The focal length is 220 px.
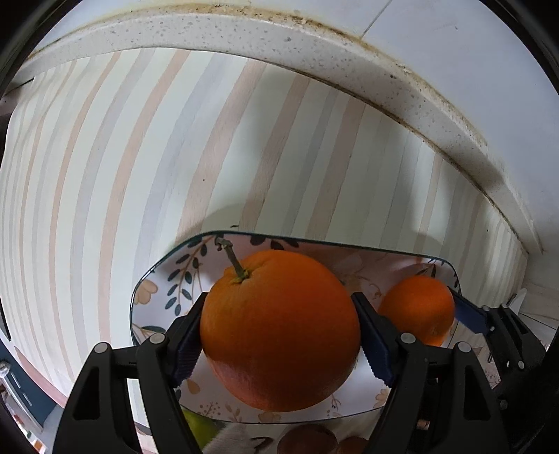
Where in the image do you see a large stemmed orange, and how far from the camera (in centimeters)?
(280, 328), 7.3 centimeters

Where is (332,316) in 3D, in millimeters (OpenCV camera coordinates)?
(20, 32, 79)

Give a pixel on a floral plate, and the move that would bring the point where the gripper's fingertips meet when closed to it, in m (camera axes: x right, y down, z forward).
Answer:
(157,290), offset (-0.074, -0.003, -0.019)

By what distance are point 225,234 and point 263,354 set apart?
62 mm

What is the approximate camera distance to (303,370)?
0.232 ft

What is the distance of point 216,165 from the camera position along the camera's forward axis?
13.0 cm

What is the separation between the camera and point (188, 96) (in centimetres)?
11.9

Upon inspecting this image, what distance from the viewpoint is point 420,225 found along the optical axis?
15.8 cm

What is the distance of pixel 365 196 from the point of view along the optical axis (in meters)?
0.15

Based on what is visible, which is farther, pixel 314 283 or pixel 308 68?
pixel 308 68

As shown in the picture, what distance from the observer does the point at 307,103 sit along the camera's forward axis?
13.2 cm

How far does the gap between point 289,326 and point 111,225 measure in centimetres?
14.4

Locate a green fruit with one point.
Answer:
[201,431]

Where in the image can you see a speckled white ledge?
(314, 45)

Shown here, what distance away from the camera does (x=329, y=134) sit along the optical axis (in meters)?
0.14

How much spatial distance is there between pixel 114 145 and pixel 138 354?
0.15 m

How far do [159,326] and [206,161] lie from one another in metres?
0.12

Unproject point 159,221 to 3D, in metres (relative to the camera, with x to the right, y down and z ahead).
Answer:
(-0.083, -0.011, 0.128)

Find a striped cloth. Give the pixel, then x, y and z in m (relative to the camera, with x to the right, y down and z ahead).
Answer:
(105, 175), at (-0.133, -0.047, 0.116)

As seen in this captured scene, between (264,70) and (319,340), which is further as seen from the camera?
(264,70)

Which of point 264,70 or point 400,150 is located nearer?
point 264,70

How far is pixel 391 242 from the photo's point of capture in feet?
0.51
